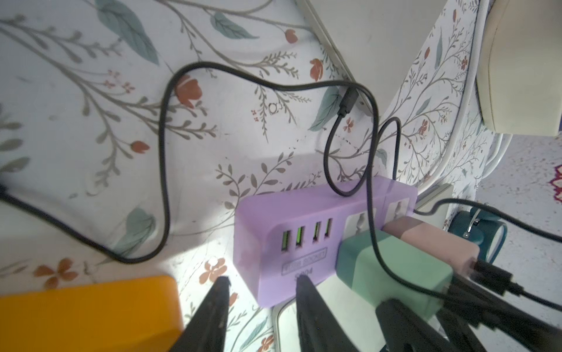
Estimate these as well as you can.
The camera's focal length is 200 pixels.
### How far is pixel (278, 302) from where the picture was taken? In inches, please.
4.3 inches

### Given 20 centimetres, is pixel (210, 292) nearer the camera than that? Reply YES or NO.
YES

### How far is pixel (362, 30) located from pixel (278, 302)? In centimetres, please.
15.6 centimetres

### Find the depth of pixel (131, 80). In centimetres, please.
7.7 centimetres

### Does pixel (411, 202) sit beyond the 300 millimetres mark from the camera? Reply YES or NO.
NO

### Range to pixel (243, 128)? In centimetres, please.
10.4 centimetres

